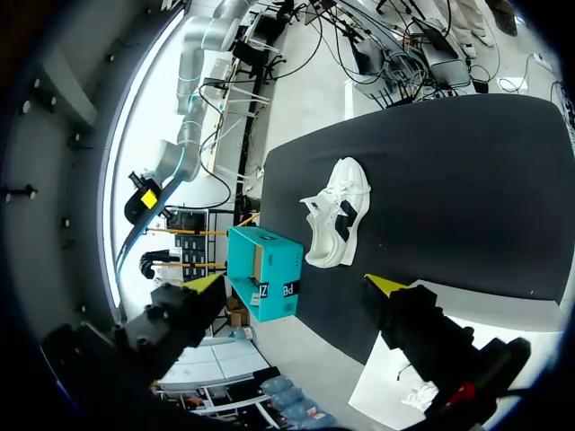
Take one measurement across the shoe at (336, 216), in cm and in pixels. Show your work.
True size ~ 24.3 cm
Endpoints: (332, 170), (341, 263)
Size in pixels = sqrt((341 - 332)**2 + (263 - 170)**2) = 93 px
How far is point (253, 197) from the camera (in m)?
3.002
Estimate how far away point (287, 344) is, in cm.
200.0
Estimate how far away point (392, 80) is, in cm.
85.3
